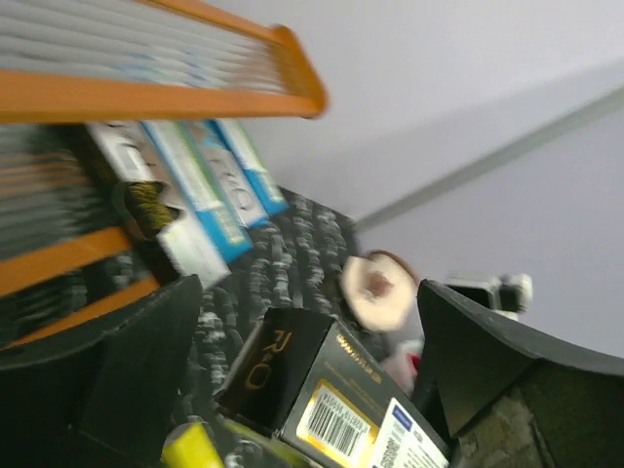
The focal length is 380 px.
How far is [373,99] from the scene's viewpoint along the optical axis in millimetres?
680

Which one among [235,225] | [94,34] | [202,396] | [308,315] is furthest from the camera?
[202,396]

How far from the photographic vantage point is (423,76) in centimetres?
65.4

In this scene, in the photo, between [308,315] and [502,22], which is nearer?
[308,315]

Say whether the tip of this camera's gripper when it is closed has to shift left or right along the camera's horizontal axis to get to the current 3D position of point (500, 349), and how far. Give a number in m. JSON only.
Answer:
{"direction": "right", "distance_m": 0.044}

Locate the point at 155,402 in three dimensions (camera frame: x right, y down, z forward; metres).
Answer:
(-0.045, 0.047, 0.108)

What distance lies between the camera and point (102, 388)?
8.0cm

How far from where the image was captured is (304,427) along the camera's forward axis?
0.421 ft

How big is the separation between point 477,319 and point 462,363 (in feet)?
0.048

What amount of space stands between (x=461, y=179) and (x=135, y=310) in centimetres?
102.6

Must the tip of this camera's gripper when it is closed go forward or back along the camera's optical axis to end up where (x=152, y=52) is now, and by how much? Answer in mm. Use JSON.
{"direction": "forward", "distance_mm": 90}

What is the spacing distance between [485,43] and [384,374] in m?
0.636

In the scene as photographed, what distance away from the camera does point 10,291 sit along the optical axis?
0.773 feet

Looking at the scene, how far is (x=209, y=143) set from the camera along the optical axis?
1.292 feet

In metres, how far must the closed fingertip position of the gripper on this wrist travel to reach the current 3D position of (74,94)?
0.137

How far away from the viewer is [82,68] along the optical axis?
188 millimetres

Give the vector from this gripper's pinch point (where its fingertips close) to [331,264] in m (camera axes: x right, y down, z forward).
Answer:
(0.047, 0.046, 0.771)

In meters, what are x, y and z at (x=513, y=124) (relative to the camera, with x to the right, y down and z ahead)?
(0.457, -0.259, 0.862)

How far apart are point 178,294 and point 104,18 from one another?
0.194 m

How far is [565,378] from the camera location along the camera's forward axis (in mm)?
64

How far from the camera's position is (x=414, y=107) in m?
0.728

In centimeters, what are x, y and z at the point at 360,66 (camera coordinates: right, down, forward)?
(7.5, -27.2, 60.2)

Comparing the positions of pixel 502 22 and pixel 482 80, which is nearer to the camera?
pixel 502 22

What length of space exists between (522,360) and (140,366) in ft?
0.296

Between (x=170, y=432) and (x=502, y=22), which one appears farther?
(x=502, y=22)

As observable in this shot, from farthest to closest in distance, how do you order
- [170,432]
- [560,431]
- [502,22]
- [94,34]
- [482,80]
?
[482,80] > [502,22] > [170,432] > [94,34] > [560,431]

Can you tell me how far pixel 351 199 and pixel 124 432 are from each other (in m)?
0.967
